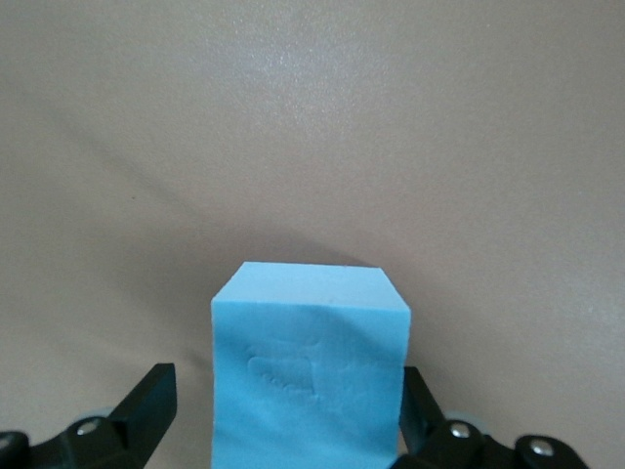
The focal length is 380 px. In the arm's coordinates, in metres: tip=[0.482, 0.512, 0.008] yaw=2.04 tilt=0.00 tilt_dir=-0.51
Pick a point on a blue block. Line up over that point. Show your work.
Blue block: at (310, 366)
Where the gripper would land: (290, 373)
Gap right in the picture ≈ 0.009 m
Gap up in the picture ≈ 0.026 m
Picture right, in the arm's axes = (cos(yaw), sin(yaw)) = (cos(2.04), sin(2.04)) = (-0.452, 0.892)
Picture up, in the arm's axes = (-sin(yaw), cos(yaw)) = (-0.892, -0.452)
Move = gap right · picture right + gap up · picture up = 0.009 · (-0.452, 0.892) + 0.026 · (-0.892, -0.452) = (-0.027, -0.004) m
New position = tip + move = (0.482, 0.512) + (-0.027, -0.004) = (0.455, 0.508) m
Distance to move = √((-0.027)² + (-0.004)²) = 0.027 m
Already lined up (within 0.02 m)? 0.027 ≥ 0.02, so no
